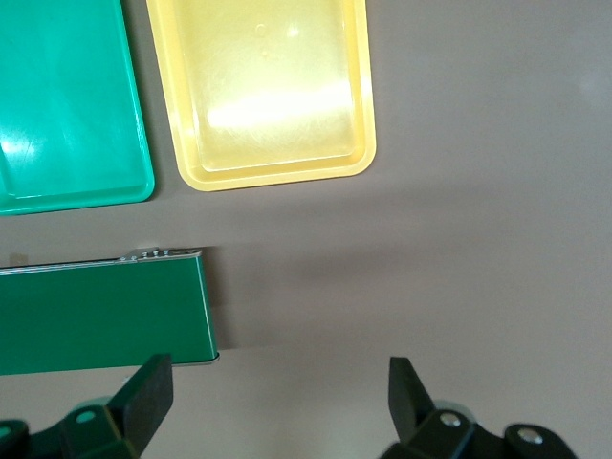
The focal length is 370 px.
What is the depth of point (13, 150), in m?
0.523
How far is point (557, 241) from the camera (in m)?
0.529
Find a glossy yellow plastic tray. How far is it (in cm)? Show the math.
Position in the image: (266, 80)
Edge pixels: (165, 96), (370, 80)
Apparent size = √((370 - 165)² + (96 - 80)²) = 206 px
Real size ≈ 26.5 cm
Distance = focal length · real size / apparent size = 370 · 26.5 / 206 = 47.6 cm
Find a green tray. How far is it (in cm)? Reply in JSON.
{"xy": [75, 150], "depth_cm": 52.0}
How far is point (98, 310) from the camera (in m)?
0.501
